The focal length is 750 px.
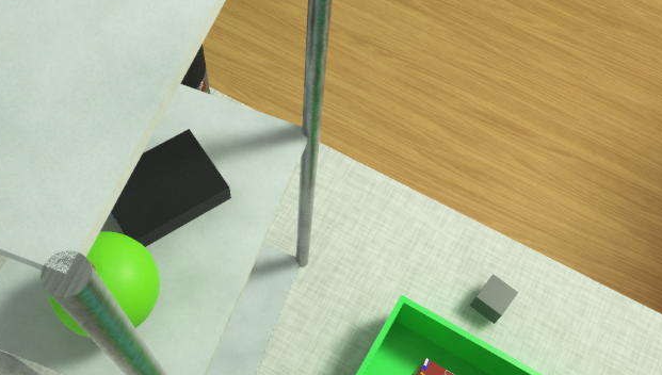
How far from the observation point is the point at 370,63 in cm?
178.5

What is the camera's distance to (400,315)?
855mm

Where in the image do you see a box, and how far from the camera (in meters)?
(168,190), 0.565 meters

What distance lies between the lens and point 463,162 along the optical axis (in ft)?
5.531

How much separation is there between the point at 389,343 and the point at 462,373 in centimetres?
8.9

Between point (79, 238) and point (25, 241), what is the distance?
0.017 metres

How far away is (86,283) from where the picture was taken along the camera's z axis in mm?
235

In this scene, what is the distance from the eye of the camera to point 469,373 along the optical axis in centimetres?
85.5

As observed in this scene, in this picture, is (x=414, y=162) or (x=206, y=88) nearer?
(x=206, y=88)

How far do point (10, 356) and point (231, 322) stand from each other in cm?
29.4

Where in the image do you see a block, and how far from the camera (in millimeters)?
(494, 298), 861 millimeters

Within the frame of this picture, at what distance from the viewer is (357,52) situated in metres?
1.796

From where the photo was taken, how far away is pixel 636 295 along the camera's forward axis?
5.161 ft

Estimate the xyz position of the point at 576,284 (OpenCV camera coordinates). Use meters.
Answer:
(0.301, 0.119, 0.912)

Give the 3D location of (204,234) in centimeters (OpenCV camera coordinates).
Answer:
(-9.6, 3.6, 57.4)

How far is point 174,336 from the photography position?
540 millimetres

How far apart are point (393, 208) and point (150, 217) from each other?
44.1 centimetres
